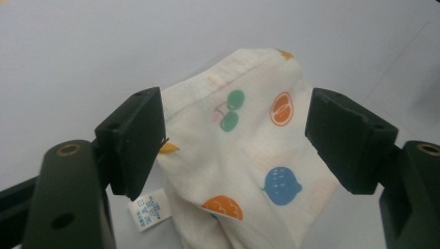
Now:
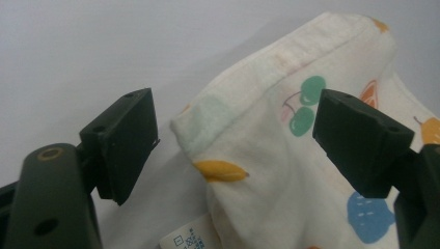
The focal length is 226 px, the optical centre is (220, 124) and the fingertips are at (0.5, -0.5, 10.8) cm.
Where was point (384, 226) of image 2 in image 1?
[293, 193]
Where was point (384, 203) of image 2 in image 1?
[293, 177]
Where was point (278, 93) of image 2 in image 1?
[210, 103]
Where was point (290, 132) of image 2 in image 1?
[220, 128]
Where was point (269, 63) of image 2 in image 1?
[203, 83]
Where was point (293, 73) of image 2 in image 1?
[221, 88]
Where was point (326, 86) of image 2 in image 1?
[245, 97]
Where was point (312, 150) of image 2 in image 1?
[239, 142]
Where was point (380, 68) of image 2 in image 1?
[289, 84]
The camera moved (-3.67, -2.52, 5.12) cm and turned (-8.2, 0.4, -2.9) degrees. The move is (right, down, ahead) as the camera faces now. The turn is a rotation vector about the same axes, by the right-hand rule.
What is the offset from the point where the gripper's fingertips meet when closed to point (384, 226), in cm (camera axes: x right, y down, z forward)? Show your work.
In image 1: (293, 193)
Lens distortion: small
With the camera's turn undone = (293, 193) rotated by (8.2, -0.4, 2.9) degrees = (286, 162)
Disparity in x = 286 - 384 = -98 px
Pixels from centre = 286 - 220 = 66 px
Depth = (focal length × move right - pixels from centre × move ahead) / disparity = (226 × (-3.67) - 66 × 5.12) / (-98) = (-829.42 - 337.92) / (-98) = -1167.34 / (-98) = 11.9 cm
Right of the camera ≈ 8.8 cm
Down from the camera ≈ 5.4 cm
Offset = (right, down, depth) - fingertips = (8.8, 5.4, 11.9) - (0.5, -0.5, 10.8) = (8.3, 5.9, 1.1) cm
Would the fingertips close on that exact spot? no
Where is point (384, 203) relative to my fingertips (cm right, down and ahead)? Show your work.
In image 1: (293, 177)
Lens distortion: small
With the camera's turn undone = (293, 177) rotated by (8.2, -0.4, 2.9) degrees = (288, 147)
Disparity in x = 288 - 384 = -96 px
Pixels from centre = 288 - 220 = 68 px
Depth = (focal length × move right - pixels from centre × move ahead) / disparity = (226 × (-3.67) - 68 × 5.12) / (-96) = (-829.42 - 348.16) / (-96) = -1177.58 / (-96) = 12.3 cm
Right of the camera ≈ 9.1 cm
Down from the camera ≈ 4.4 cm
Offset = (right, down, depth) - fingertips = (9.1, 4.4, 12.3) - (0.5, -0.5, 10.8) = (8.6, 4.9, 1.5) cm
Would the fingertips close on that exact spot? no
